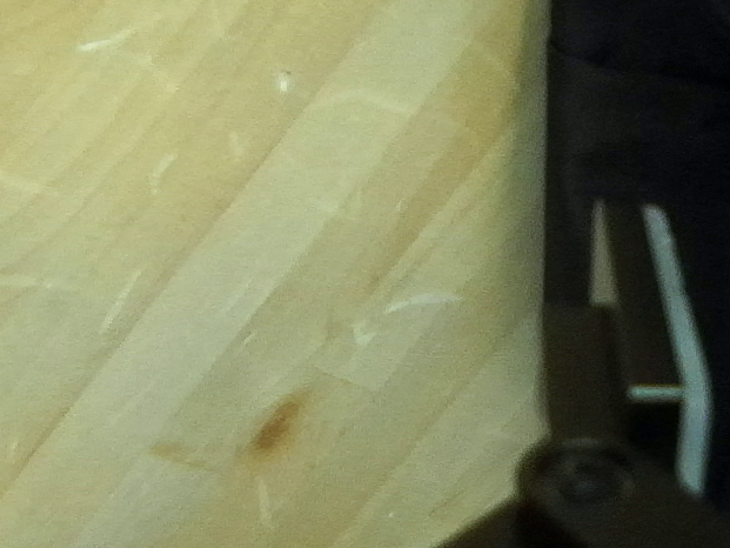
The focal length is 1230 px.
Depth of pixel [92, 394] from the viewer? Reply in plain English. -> 13.2 inches or so.
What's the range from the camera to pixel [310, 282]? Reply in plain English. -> About 13.5 inches from the camera.
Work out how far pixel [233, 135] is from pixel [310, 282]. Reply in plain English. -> I get 2.2 inches.
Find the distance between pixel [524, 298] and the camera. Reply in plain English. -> Estimated at 15.0 inches.
